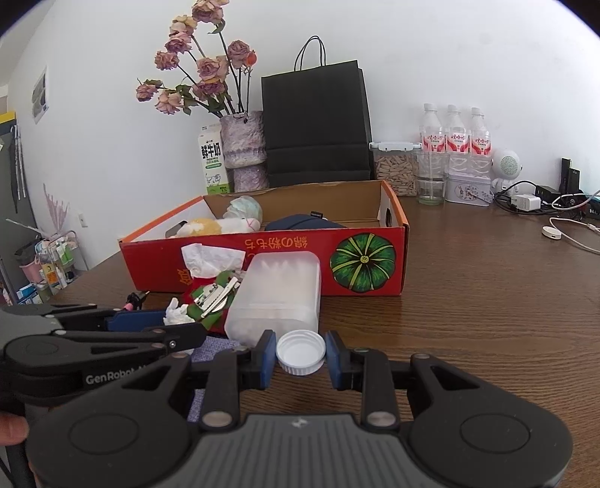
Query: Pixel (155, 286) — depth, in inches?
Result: 12.4 in
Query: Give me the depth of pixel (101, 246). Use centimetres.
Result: 131.8 cm
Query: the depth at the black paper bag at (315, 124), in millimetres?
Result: 586 mm
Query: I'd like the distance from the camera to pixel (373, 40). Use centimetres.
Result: 51.7 cm
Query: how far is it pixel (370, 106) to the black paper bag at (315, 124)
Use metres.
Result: 0.169 m
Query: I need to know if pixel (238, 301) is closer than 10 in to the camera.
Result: yes
